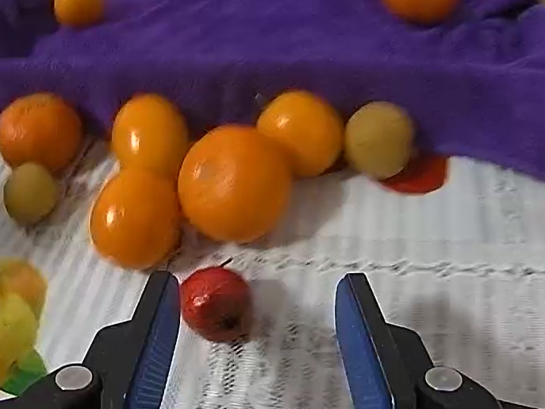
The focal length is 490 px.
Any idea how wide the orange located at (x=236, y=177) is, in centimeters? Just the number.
3.9

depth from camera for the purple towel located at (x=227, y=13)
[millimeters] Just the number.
289

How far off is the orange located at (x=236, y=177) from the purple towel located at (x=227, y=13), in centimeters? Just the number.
16.1

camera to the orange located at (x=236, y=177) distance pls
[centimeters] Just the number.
16.0

